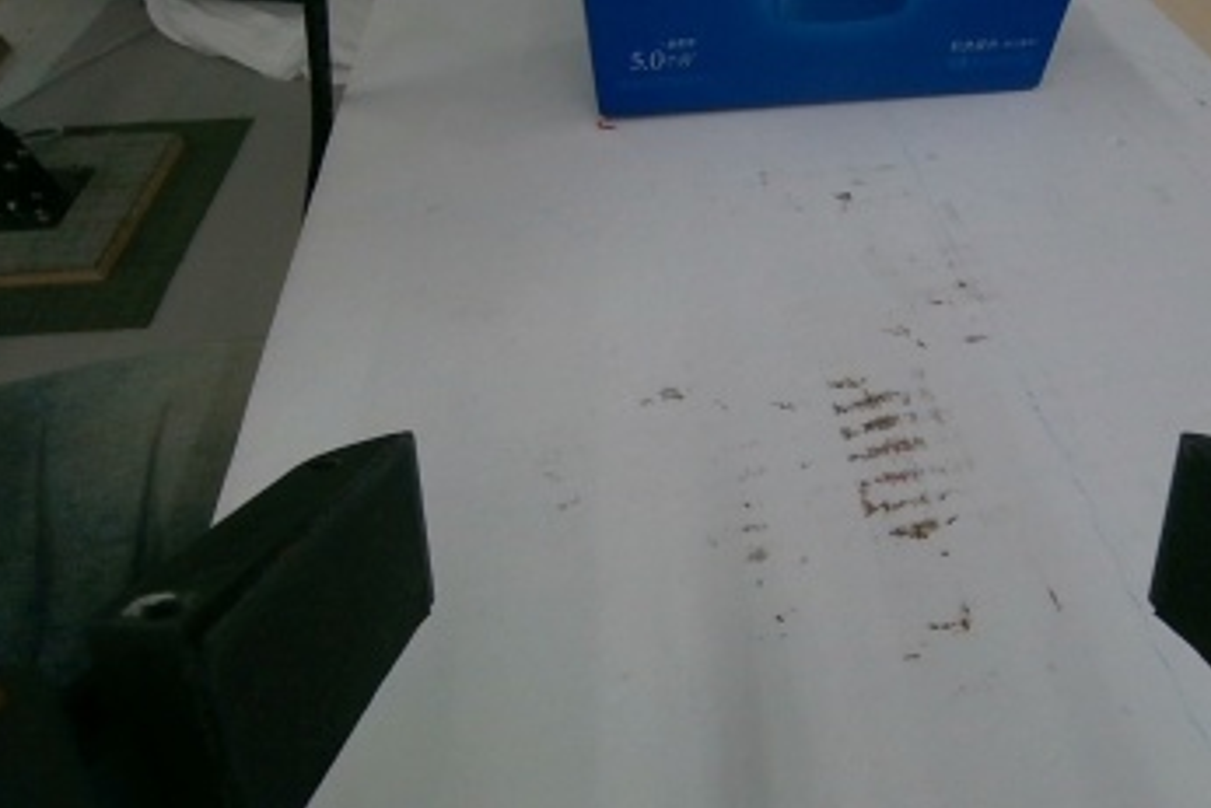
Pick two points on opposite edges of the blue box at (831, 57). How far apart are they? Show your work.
Real size ~ 24.1 cm
Endpoints: (593, 57), (1048, 57)
Apparent size = 1048 - 593 = 455 px
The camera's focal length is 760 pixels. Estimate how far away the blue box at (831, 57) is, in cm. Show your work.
Depth = focal length * real size / apparent size = 760 * 24.1 / 455 = 40.3 cm
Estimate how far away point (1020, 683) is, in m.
0.225
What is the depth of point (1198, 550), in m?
0.087
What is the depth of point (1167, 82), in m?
0.429
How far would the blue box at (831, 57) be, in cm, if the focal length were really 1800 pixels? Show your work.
Depth = focal length * real size / apparent size = 1800 * 24.1 / 455 = 95.3 cm
